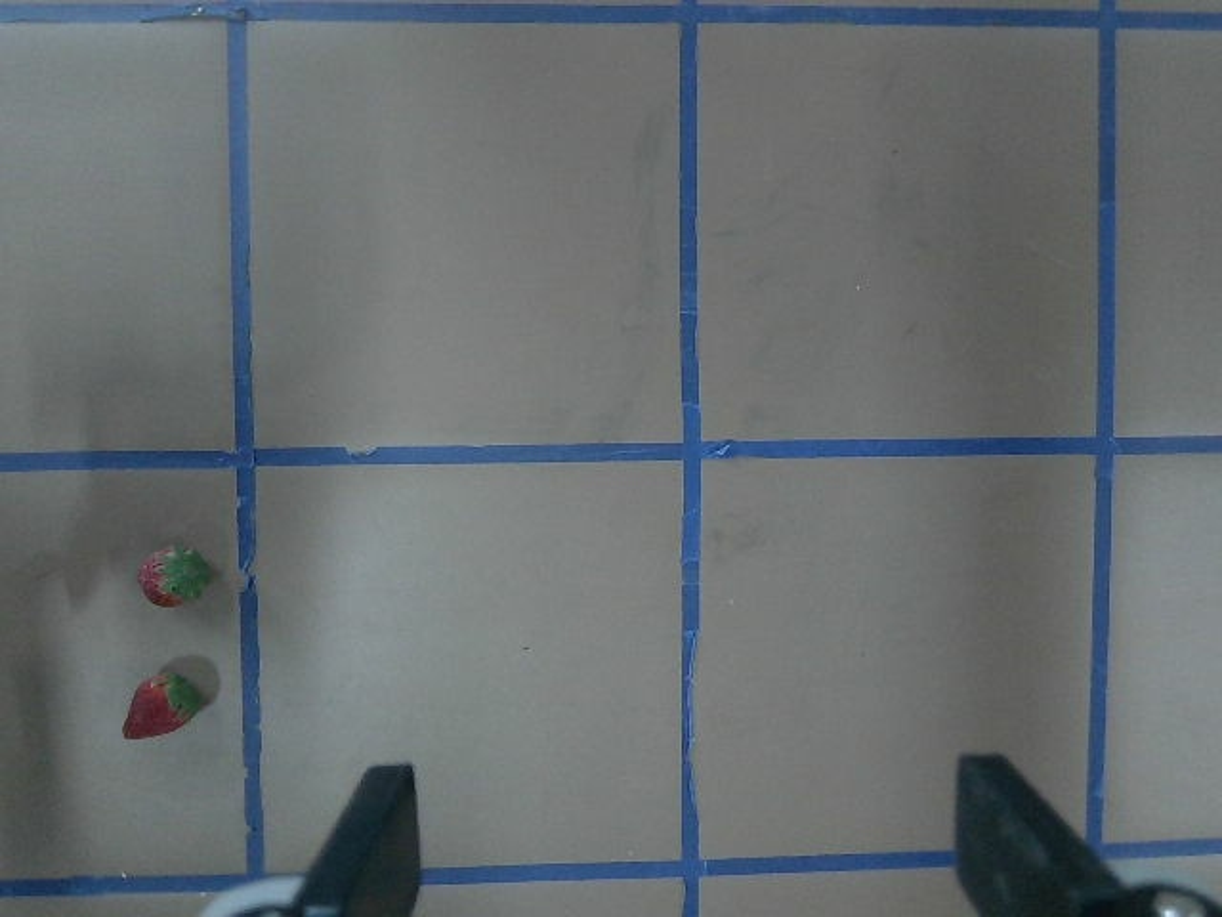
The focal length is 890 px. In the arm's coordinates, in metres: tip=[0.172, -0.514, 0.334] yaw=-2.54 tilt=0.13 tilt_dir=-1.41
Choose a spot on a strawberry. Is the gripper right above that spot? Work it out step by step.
Strawberry: at (167, 698)
Going straight down, the gripper lands at: (610, 574)
Offset right in the picture: about -0.237 m
Offset up in the picture: about -0.057 m
Picture right, in the arm's axes = (cos(yaw), sin(yaw)) = (cos(-2.54), sin(-2.54)) = (-0.824, -0.566)
Picture up, in the arm's axes = (-sin(yaw), cos(yaw)) = (0.566, -0.824)
Move = offset right * picture right + offset up * picture up = -0.237 * (-0.824, -0.566) + (-0.057) * (0.566, -0.824) = (0.163, 0.181) m
Goal = tip + move = (0.172, -0.514) + (0.163, 0.181) = (0.335, -0.333) m
Distance to move = sqrt(0.163^2 + 0.181^2) = 0.244 m
Lined up (within 0.02 m)? 0.244 >= 0.02, so no
